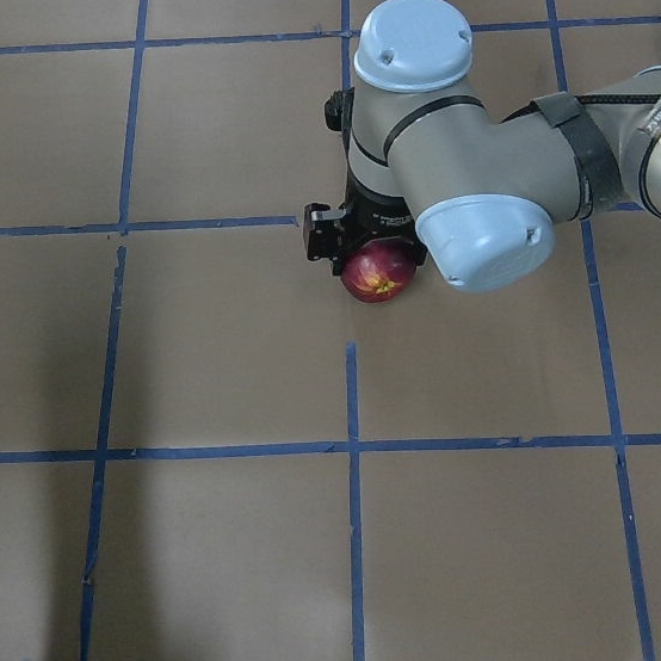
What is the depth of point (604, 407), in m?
0.793
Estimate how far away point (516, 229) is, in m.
0.492
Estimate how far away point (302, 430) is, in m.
0.796
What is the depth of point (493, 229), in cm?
49.3
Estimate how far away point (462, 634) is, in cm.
71.4
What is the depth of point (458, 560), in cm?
74.1
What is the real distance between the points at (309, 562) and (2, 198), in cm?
50.5
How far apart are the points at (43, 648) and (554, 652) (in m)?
0.440
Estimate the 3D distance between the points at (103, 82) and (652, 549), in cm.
75.5
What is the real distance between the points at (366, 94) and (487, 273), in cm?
15.0
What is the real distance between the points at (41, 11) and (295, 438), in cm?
61.6
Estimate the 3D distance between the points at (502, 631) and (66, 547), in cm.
39.7
